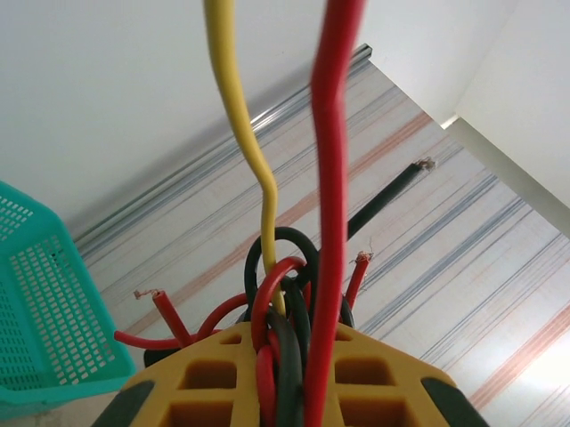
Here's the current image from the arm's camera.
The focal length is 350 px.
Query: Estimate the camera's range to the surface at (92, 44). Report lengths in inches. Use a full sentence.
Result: The surface at (92, 44) is at a depth of 22.0 in.
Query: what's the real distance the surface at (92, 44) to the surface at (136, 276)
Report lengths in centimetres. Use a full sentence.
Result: The surface at (92, 44) and the surface at (136, 276) sit about 48.3 cm from each other.
